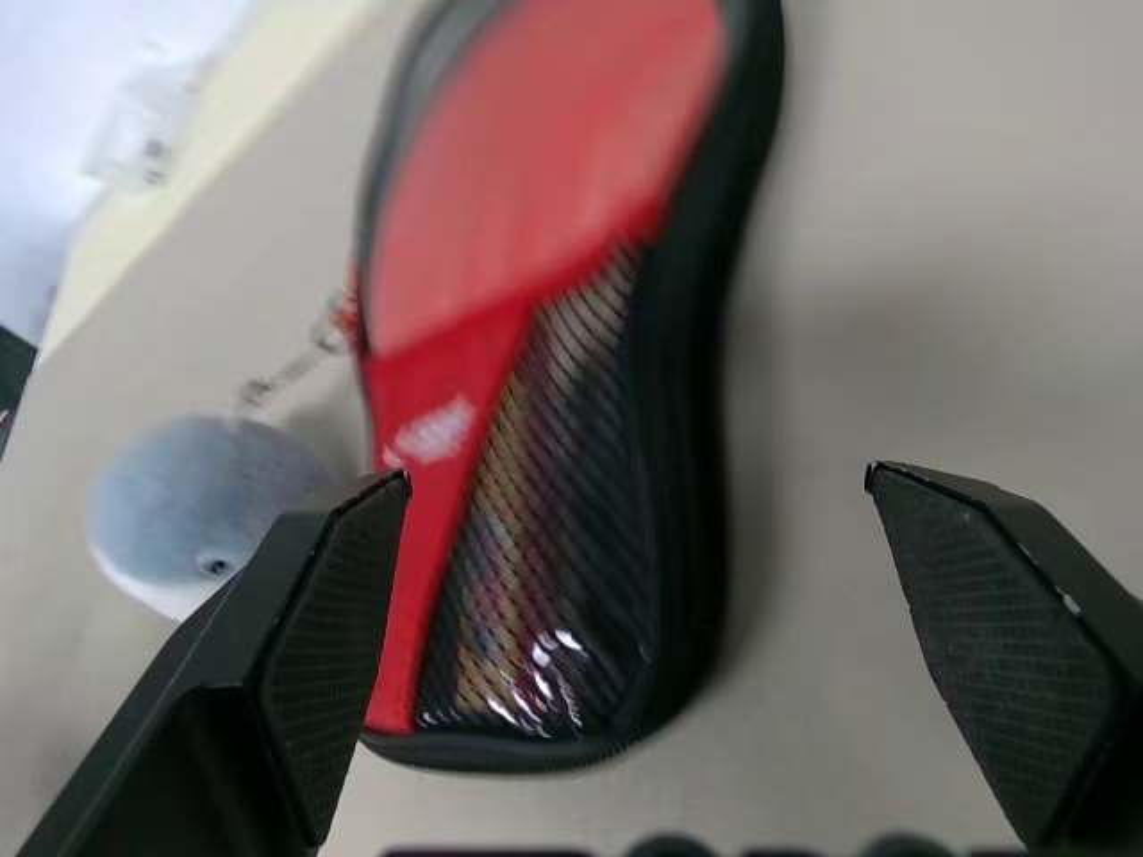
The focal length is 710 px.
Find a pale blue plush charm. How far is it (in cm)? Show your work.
Location: (188, 500)
Endpoints: (111, 578), (268, 427)
Span in pixels = √((268 - 111)² + (578 - 427)²) = 218 px
True span ≈ 6.7 cm
Distance from the camera = focal length · true span / span in pixels = 710 · 6.7 / 218 = 21.8 cm
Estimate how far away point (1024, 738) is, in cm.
7.1
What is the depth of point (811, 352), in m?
0.148
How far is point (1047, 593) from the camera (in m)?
0.068
